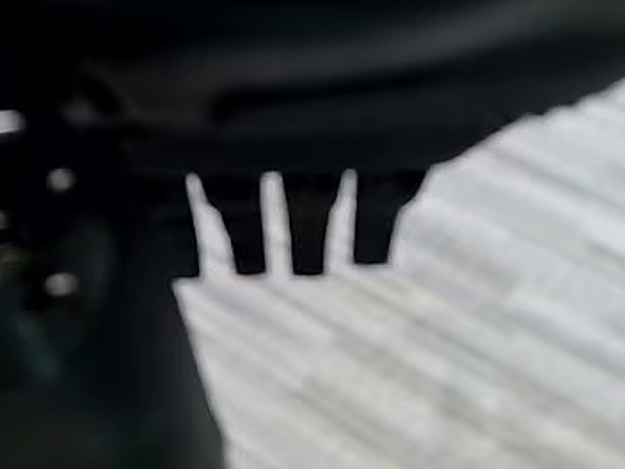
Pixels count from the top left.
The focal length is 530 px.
Q: How much farther into the scene does the spot at pixel (371, 427) lie than the spot at pixel (254, 164), in centimetres? A rough figure will do.
A: About 48 centimetres
Q: From the spot at pixel (130, 331), how far is the spot at pixel (254, 164), in centimetres? A rough figure will do.
A: About 3 centimetres
Q: Please determine how far apart the spot at pixel (371, 427) and the spot at pixel (128, 265) are. I need it in centimetres. A rough figure will do.
A: About 53 centimetres
Q: depth of the spot at pixel (22, 398)
I need it in centimetres. A rough figure will do.
A: About 6 centimetres
Q: Could you work out the distance between the spot at pixel (130, 247) and the spot at pixel (295, 262), in centimetres? A rough figure will do.
A: About 8 centimetres
Q: Give me the range from the camera to the spot at pixel (130, 247). I need it in centimetres. A rough figure will do.
A: About 7 centimetres
